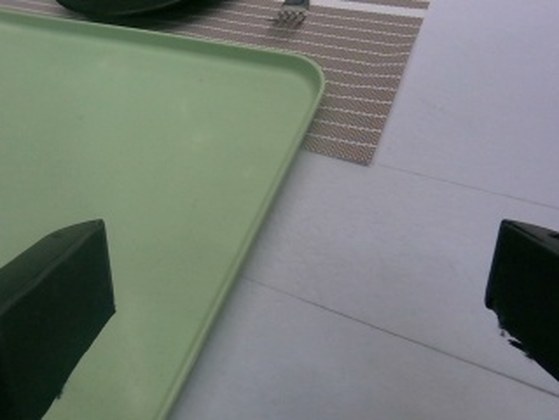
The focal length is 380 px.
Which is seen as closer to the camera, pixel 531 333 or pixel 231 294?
pixel 531 333

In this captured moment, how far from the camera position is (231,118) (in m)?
0.252

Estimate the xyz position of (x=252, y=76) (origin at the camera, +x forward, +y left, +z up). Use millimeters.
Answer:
(271, 20, 96)

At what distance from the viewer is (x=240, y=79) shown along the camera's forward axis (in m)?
0.271

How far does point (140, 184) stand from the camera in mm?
231

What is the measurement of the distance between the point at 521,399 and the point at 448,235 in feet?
0.251

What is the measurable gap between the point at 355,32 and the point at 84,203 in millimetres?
230

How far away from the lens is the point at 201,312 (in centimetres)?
18.5

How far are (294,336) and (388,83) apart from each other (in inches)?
7.04

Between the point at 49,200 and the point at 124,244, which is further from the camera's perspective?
the point at 49,200

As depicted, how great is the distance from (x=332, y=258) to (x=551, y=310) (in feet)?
0.401

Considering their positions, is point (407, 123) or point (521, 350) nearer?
point (521, 350)

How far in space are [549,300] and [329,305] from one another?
114 millimetres

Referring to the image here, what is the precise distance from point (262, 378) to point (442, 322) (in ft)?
0.279

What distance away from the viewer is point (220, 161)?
234mm

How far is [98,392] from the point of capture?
16.9 centimetres

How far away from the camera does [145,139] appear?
25.1cm

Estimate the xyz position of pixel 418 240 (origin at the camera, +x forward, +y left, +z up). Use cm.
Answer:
(19.7, -7.1, -1.6)

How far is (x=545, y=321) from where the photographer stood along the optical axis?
0.078 meters

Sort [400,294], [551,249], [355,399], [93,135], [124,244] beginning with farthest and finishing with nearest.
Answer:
[93,135], [124,244], [400,294], [355,399], [551,249]

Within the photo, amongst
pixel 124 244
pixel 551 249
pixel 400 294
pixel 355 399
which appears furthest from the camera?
pixel 124 244

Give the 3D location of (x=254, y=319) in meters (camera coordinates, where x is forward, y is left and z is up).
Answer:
(0.183, 0.012, -0.053)

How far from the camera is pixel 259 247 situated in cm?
20.3
